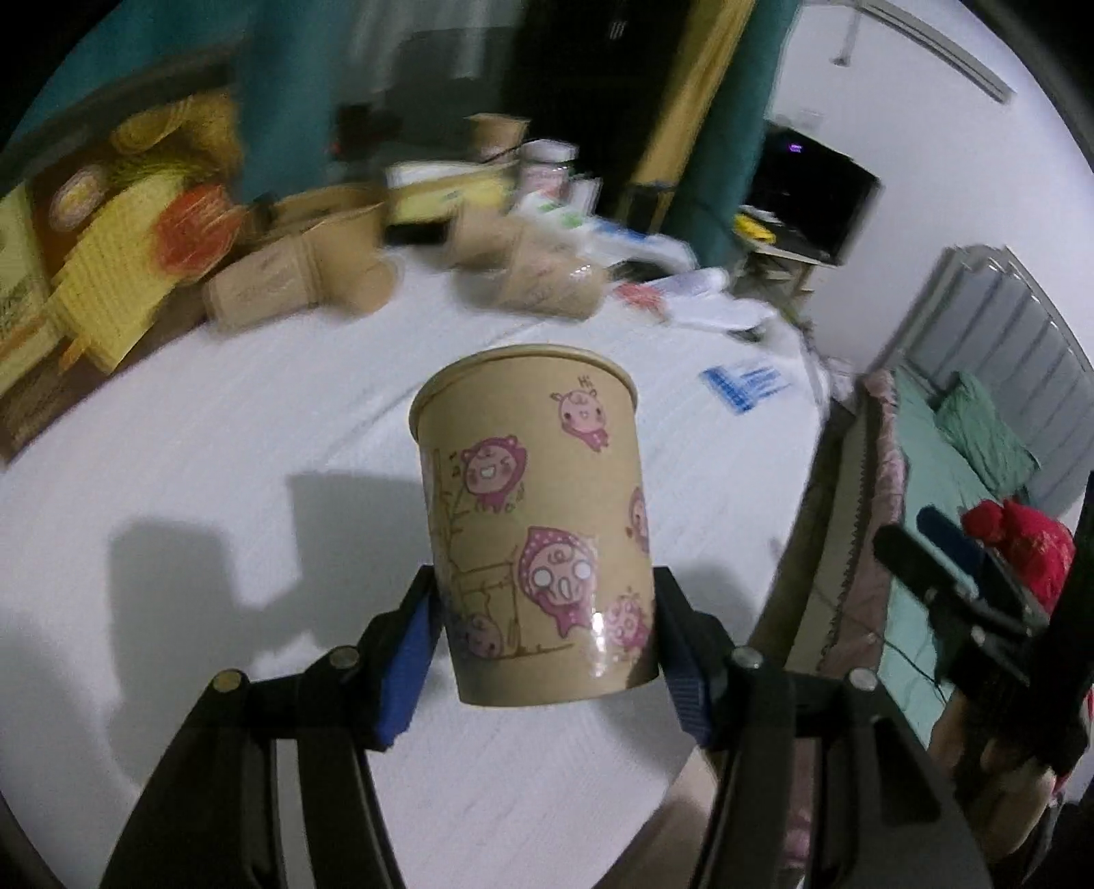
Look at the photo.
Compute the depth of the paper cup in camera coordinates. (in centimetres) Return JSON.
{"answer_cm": 9.0}
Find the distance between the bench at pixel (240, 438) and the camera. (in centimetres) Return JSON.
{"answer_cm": 22.1}
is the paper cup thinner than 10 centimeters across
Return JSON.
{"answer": true}
